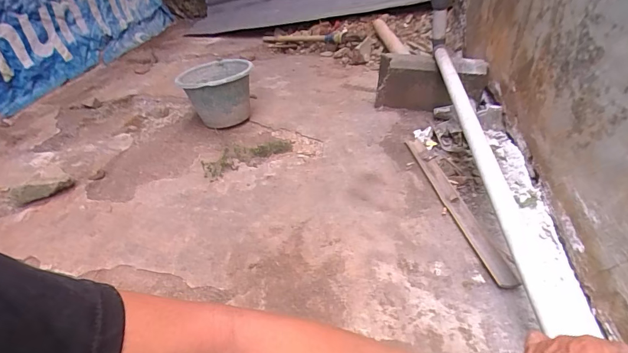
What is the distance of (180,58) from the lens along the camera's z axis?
1879mm

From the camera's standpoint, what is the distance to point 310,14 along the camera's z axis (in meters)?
2.165

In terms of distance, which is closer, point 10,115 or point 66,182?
point 66,182

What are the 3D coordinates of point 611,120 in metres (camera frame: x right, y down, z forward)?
(0.554, -0.104, 0.691)

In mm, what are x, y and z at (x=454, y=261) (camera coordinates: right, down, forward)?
(324, 197, 858)

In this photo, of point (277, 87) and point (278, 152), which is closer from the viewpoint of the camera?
point (278, 152)

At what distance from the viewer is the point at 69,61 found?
171.6 centimetres

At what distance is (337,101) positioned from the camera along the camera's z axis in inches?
59.71

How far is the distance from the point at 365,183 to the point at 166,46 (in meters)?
1.566

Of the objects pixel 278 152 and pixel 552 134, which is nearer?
pixel 552 134

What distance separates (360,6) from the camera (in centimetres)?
194.0

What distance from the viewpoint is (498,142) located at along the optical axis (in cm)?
115.1

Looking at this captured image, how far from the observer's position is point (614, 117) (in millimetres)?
683

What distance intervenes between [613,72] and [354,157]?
675 mm

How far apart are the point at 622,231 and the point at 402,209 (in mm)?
465

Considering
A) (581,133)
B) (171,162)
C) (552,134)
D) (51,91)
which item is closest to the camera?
(581,133)

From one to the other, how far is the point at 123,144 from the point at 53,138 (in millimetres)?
279

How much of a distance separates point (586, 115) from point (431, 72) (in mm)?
583

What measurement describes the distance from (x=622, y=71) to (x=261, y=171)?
2.906 ft

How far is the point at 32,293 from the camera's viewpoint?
20.5cm

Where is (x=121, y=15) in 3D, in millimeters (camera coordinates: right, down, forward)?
(-1052, -881, 2025)

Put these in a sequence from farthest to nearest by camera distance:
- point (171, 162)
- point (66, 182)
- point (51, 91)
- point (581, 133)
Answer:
point (51, 91), point (171, 162), point (66, 182), point (581, 133)

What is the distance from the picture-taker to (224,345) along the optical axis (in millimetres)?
259
